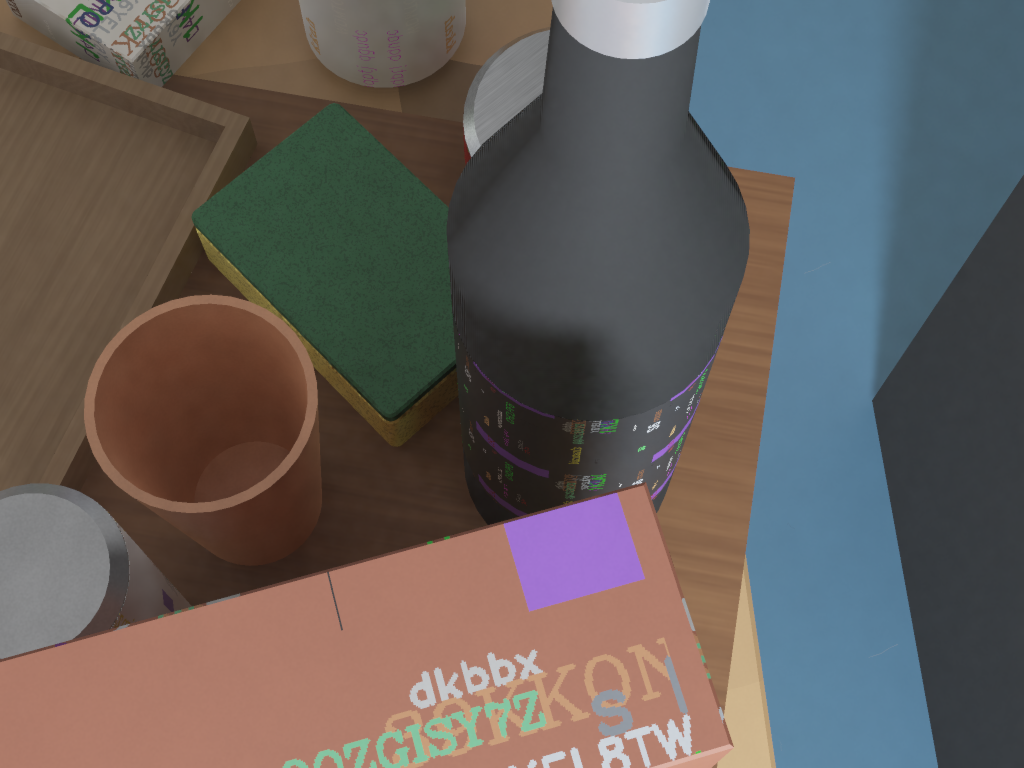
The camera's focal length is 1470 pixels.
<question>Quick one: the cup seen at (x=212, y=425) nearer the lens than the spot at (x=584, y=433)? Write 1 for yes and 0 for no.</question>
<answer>0</answer>
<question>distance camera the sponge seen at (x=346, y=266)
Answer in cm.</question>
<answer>Approx. 53.2 centimeters</answer>
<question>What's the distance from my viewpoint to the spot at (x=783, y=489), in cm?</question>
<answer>Approx. 135.8 centimeters</answer>
